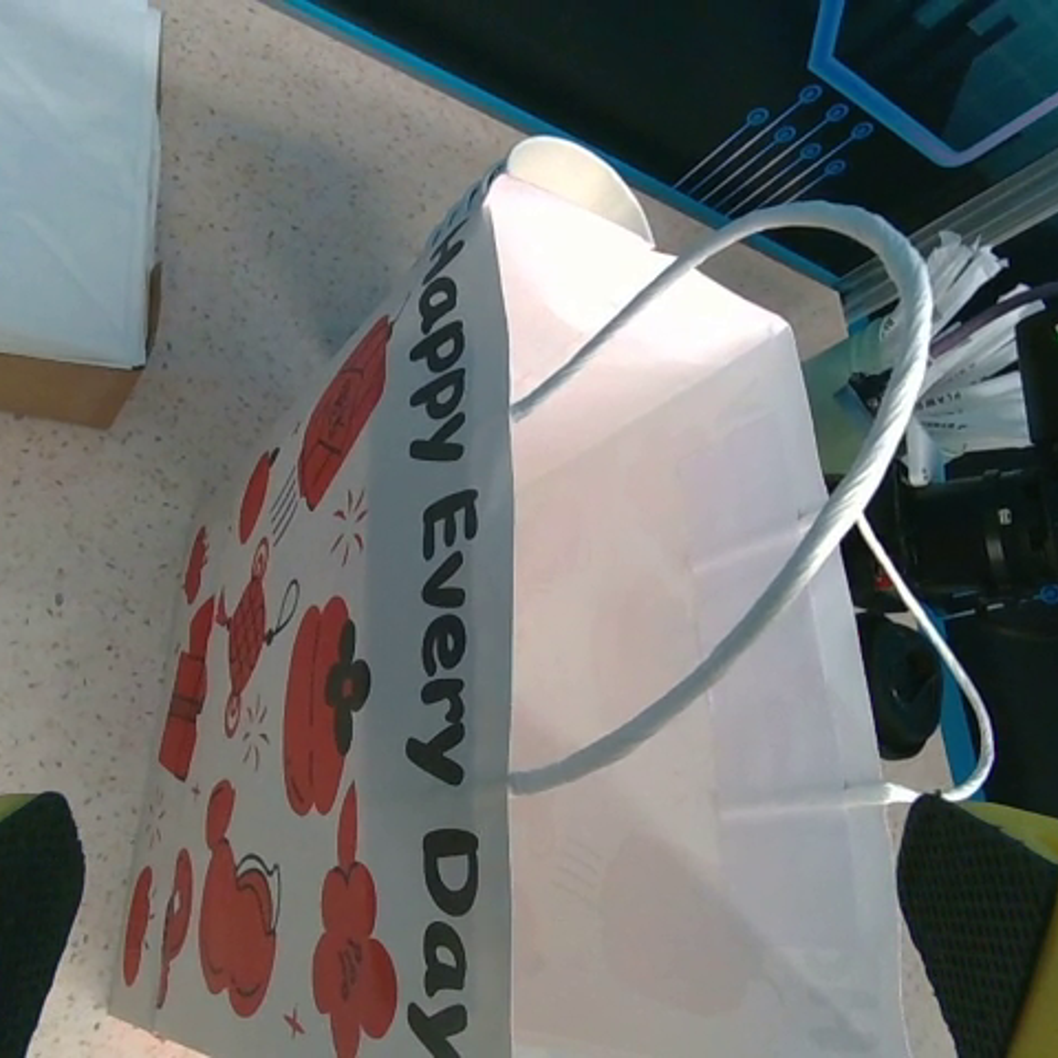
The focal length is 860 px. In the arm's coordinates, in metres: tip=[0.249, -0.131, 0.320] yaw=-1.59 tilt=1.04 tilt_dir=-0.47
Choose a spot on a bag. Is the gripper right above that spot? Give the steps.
Bag: at (441, 589)
Where the gripper would land: (7, 880)
Offset right in the picture ≈ 0.030 m
Offset up in the picture ≈ 0.053 m
Picture right, in the arm's axes = (cos(yaw), sin(yaw)) = (cos(-1.59), sin(-1.59)) = (-0.019, -1.000)
Picture up, in the arm's axes = (-sin(yaw), cos(yaw)) = (1.000, -0.019)
Move = offset right · picture right + offset up · picture up = 0.030 · (-0.019, -1.000) + 0.053 · (1.000, -0.019) = (0.052, -0.031) m
New position = tip + move = (0.249, -0.131) + (0.052, -0.031) = (0.301, -0.162) m
Distance to move = √(0.052² + (-0.031)²) = 0.061 m
Lined up (within 0.02 m)? 0.061 ≥ 0.02, so no
